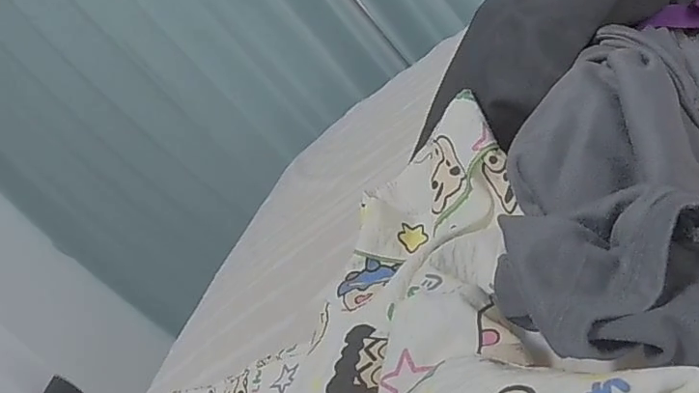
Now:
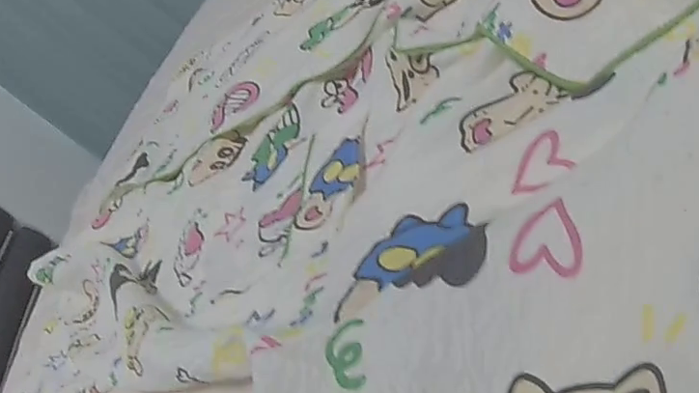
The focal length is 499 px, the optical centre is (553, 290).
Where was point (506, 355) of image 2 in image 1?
out of view
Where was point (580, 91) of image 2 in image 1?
out of view
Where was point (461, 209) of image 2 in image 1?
out of view
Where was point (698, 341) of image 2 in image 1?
out of view
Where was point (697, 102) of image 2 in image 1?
out of view
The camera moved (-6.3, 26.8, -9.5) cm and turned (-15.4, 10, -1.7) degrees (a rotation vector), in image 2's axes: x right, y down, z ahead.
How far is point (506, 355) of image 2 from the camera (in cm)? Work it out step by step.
Same point in image 1: out of view, so can't triangulate
Estimated depth ≈ 12.5 cm
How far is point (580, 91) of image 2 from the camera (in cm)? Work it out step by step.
Same point in image 1: out of view, so can't triangulate
Estimated depth ≈ 17.0 cm
